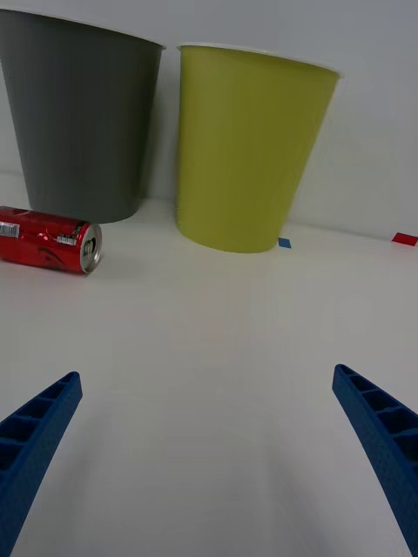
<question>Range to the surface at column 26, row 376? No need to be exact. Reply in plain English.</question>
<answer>About 23cm.</answer>
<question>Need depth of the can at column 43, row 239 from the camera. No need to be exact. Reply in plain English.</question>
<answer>The depth is 32cm.</answer>
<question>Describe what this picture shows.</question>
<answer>A gray bin and a yellow-green bin stand on a white surface, with a red can lying on its side at the left and two blue gripper fingers in the foreground.</answer>
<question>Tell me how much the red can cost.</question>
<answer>Can't tell from the photo.</answer>
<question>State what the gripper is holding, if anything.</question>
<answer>Nothing; it's empty.</answer>
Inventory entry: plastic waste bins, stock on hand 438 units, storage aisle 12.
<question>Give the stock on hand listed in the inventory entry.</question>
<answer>The stock on hand is 438 units.</answer>
